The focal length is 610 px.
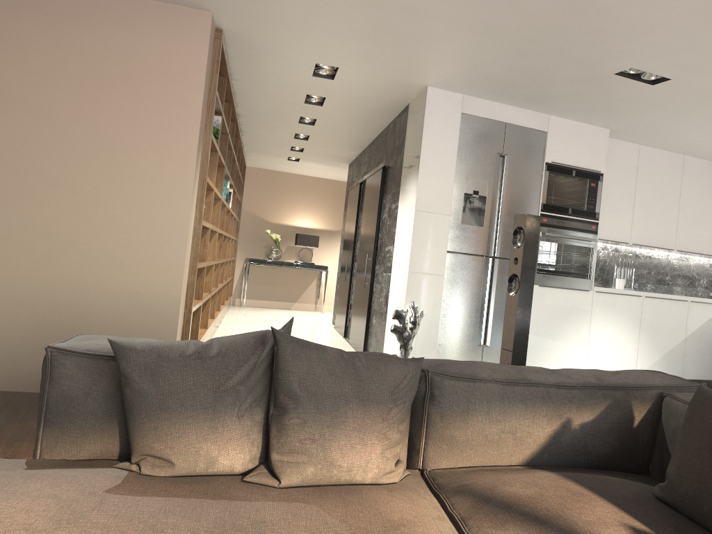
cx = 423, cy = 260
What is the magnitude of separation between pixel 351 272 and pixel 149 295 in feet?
13.5

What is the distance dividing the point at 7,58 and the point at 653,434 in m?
4.05

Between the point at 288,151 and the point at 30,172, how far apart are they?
5352 millimetres

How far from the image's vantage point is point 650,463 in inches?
80.5

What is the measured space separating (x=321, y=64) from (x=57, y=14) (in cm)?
181

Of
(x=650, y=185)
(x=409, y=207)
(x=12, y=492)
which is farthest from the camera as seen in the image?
(x=650, y=185)

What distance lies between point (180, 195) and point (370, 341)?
2.83 metres

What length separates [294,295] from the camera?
11335 mm

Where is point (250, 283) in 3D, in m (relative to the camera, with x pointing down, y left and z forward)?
(0.40, 3.11, 11.02)

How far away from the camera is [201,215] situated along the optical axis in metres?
4.21

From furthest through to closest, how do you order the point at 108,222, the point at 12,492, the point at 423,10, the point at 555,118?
the point at 555,118
the point at 108,222
the point at 423,10
the point at 12,492

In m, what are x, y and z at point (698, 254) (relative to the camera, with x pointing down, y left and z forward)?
(-0.07, -2.99, 6.65)

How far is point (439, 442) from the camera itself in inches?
74.6

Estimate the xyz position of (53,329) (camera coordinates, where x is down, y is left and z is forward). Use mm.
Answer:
(418, 2263, 3740)

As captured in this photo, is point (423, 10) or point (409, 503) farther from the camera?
point (423, 10)

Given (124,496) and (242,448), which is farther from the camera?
(242,448)

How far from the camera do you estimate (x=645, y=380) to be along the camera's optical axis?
214cm

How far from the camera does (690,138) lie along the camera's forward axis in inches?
229

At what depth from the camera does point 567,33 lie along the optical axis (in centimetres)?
370

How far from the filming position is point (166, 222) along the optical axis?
12.8 ft

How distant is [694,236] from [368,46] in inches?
167

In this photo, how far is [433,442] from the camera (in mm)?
1898

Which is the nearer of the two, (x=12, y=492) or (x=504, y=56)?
(x=12, y=492)
